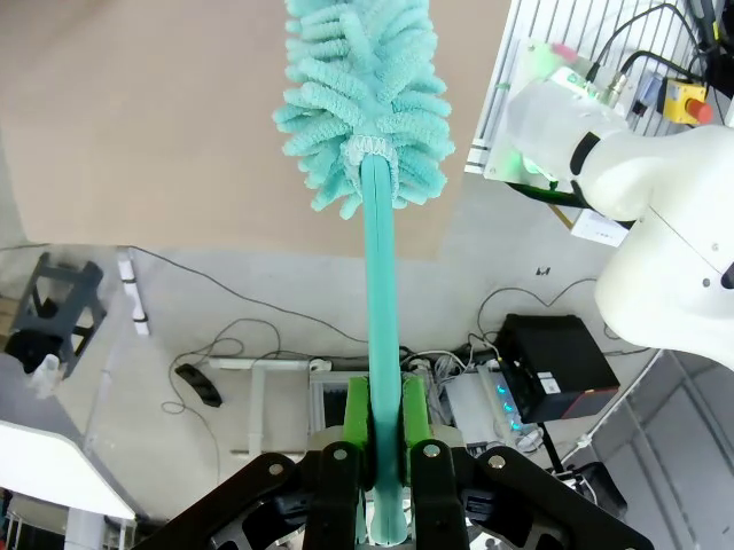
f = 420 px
Quick one: depth of the spot at <467, 193>? Measure in cm. Answer in JSON.
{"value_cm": 150}

Report the point-to-point distance between the spot at <223, 73> and the spot at <463, 260>. Measure in cm. Answer in JSON.
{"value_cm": 143}

closer to camera: the spot at <56, 401> or the spot at <257, 417>? Answer in JSON.
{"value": "spot at <257, 417>"}

How far off is the spot at <223, 73> from whoever took this picture? Measure in cm. Answer in JSON.
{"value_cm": 38}

From the camera, how far is the spot at <413, 363>? Measure in cm. Answer in JSON.
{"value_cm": 204}

The spot at <395, 480> vs the spot at <463, 260>: is the first one farther from the camera? Answer in JSON.
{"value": false}

Checking: how far is the spot at <413, 363> from the spot at <257, 417>? Measure in cm. Answer in JSON.
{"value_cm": 81}

